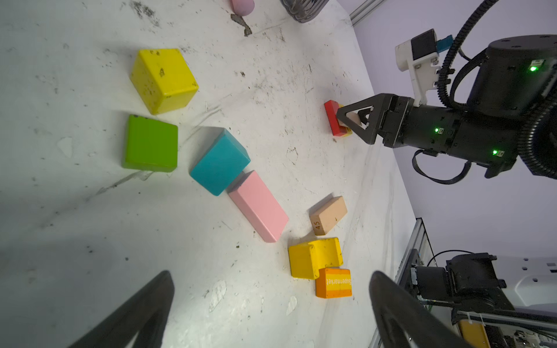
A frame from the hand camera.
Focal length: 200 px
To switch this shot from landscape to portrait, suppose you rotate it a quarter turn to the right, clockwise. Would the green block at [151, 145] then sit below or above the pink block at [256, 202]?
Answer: Above
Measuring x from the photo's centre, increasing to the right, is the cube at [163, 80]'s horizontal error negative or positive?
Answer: Negative
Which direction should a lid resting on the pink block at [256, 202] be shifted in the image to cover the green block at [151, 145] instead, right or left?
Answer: Left
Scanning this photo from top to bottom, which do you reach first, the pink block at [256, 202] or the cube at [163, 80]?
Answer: The cube
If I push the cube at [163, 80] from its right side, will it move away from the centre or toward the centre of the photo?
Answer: Away from the centre
